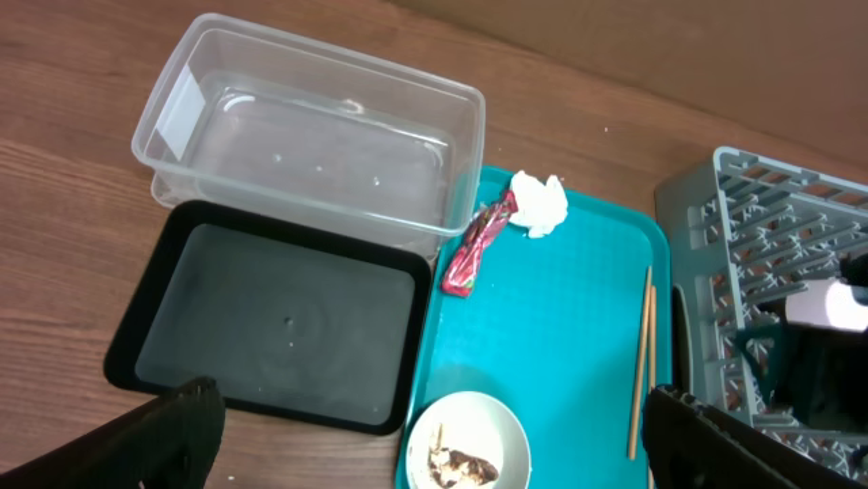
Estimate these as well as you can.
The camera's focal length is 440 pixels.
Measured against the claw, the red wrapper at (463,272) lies right.
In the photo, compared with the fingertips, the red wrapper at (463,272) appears higher.
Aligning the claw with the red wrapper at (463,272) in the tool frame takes 0.032 m right and 0.174 m down.
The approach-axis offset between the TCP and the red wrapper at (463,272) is 0.364 m.
